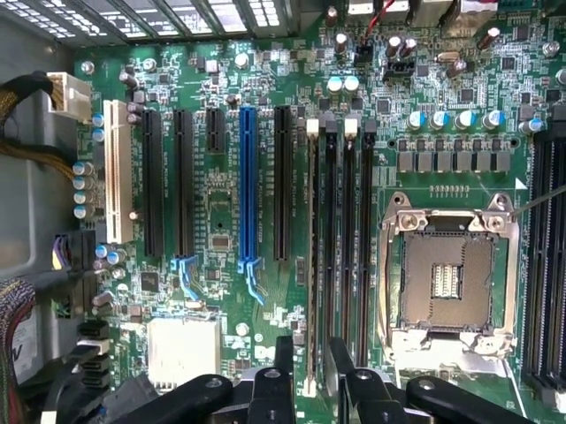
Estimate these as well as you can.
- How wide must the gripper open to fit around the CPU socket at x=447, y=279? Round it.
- 8 cm
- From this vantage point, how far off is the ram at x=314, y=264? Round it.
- 21 cm
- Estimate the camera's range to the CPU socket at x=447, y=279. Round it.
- 20 cm
